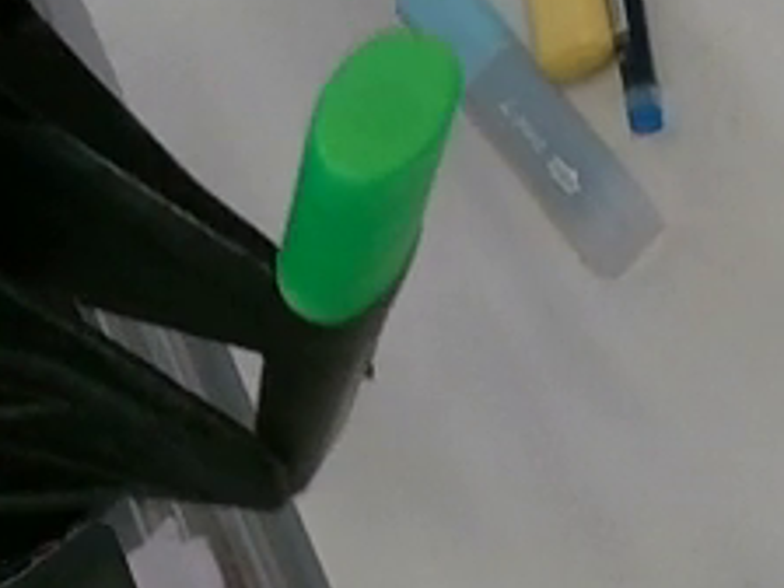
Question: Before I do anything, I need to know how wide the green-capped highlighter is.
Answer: ~1.6 cm

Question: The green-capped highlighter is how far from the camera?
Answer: ~16.2 cm

